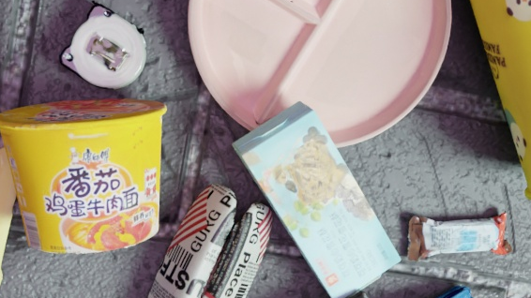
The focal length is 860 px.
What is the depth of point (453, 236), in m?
0.816
